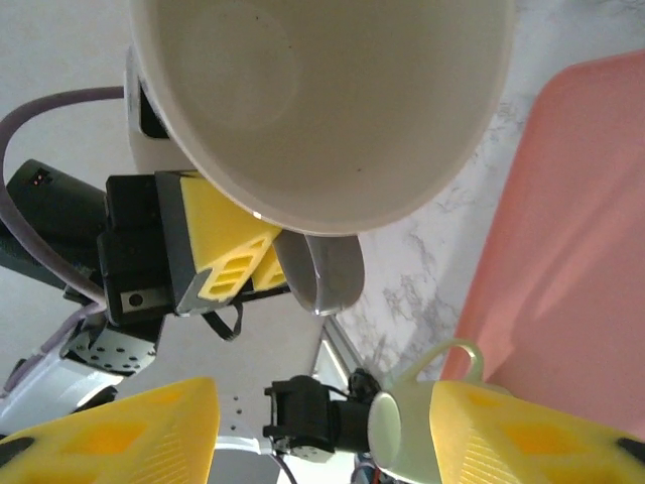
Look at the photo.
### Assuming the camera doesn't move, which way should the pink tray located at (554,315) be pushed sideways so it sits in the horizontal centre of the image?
left

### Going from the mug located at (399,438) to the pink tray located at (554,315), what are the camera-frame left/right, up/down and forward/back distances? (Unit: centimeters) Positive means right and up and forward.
(+12.1, +8.4, +1.8)

